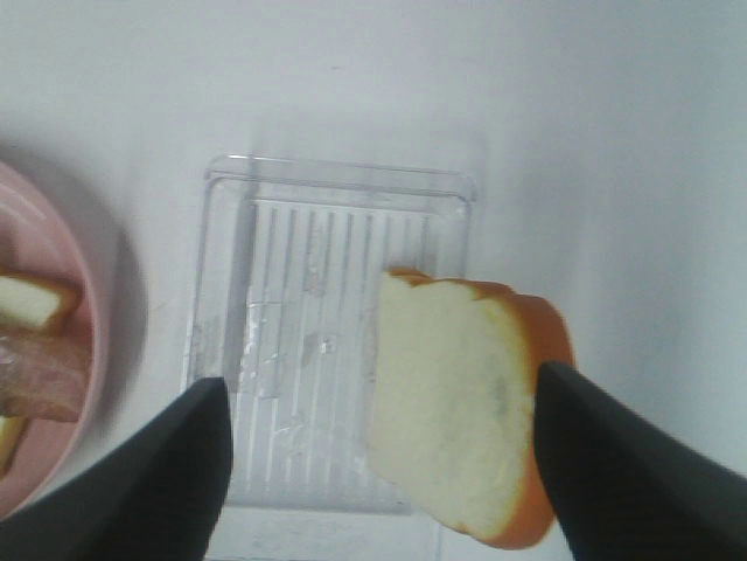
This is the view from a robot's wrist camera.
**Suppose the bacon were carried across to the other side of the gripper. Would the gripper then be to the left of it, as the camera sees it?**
yes

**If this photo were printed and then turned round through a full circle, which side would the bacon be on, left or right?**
left

